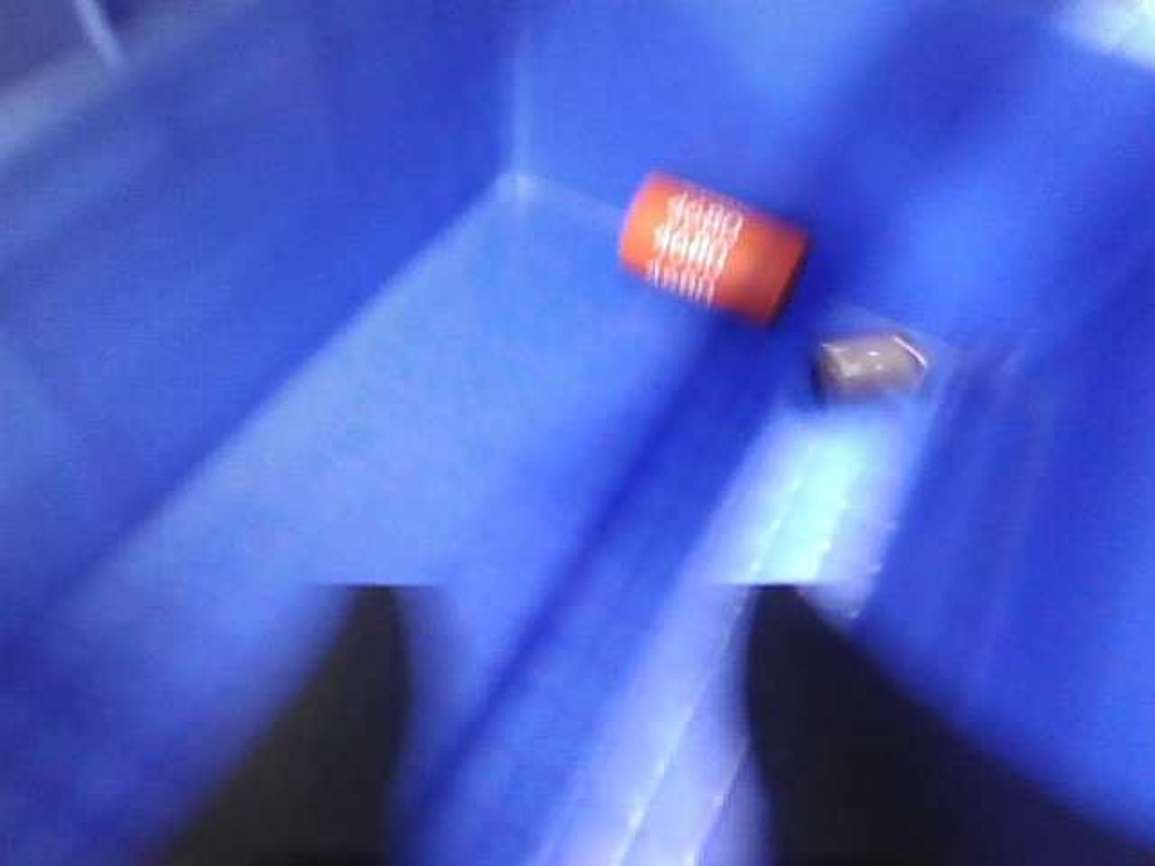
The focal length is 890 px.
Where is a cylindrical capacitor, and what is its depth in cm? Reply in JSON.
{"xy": [715, 244], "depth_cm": 41.5}
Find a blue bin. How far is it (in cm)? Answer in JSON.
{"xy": [273, 327], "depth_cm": 33.4}
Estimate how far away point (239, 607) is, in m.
0.330
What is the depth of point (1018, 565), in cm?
32.6
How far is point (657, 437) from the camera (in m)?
0.397
